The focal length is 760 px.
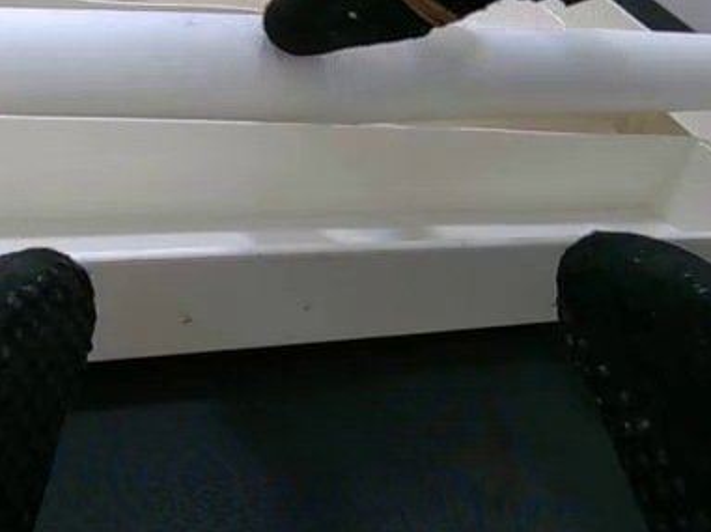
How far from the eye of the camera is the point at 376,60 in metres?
0.21

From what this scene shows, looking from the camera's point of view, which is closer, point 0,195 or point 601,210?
point 0,195

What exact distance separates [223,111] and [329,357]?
7.0 centimetres

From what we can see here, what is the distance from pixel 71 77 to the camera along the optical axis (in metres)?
0.18

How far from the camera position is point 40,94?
6.79 inches

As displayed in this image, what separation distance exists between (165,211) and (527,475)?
4.45 inches

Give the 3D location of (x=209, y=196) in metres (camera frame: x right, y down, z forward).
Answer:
(-0.038, -0.018, 0.198)

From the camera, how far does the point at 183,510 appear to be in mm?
159

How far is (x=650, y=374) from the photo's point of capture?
83 mm

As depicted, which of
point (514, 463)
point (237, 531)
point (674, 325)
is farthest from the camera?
point (514, 463)

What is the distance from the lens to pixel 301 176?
0.681 feet

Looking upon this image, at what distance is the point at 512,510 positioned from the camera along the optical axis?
0.619 feet

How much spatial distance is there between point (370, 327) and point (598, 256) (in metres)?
0.11

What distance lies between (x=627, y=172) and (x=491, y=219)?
0.05 metres

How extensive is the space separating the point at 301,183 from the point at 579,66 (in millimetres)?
95

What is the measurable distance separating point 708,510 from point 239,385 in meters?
0.13

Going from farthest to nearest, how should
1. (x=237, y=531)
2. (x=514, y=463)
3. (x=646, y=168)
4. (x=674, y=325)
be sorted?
(x=646, y=168), (x=514, y=463), (x=237, y=531), (x=674, y=325)

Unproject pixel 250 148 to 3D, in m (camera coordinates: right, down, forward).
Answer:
(-0.027, -0.031, 0.194)

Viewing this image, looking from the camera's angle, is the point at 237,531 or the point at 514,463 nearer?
the point at 237,531

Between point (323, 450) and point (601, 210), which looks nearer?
point (323, 450)

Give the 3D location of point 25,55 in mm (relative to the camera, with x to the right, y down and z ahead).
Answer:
(-79, -50, 171)

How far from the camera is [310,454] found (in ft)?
0.59

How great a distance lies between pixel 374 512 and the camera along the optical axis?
0.18 meters
